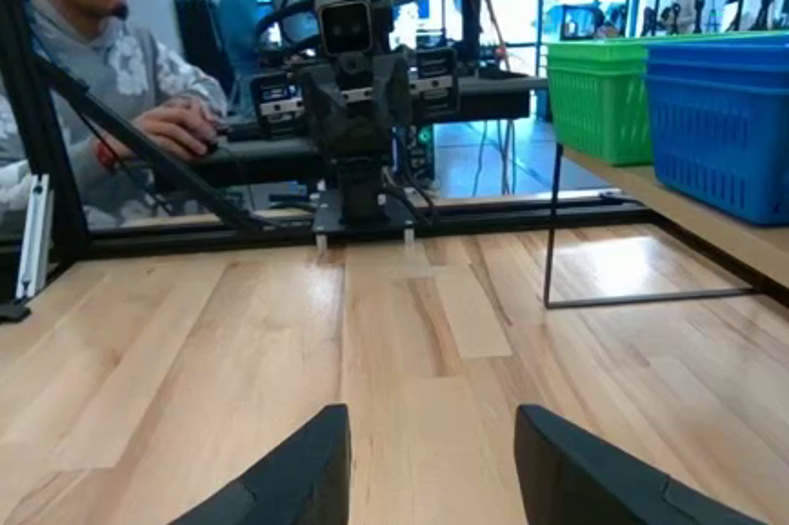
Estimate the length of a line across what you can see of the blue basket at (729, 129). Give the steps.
Actual size ≈ 5.6 cm
Edge pixels: (723, 210), (732, 85)
Apparent size = √((732 - 723)² + (210 - 85)²) = 125 px
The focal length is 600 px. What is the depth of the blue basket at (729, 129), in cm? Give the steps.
Depth = focal length · actual size / apparent size = 600 · 5.6 / 125 = 26.9 cm
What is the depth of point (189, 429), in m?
0.395
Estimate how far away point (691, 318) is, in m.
0.503
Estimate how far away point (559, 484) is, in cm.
8.7
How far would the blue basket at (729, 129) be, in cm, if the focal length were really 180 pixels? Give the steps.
Depth = focal length · actual size / apparent size = 180 · 5.6 / 125 = 8.1 cm
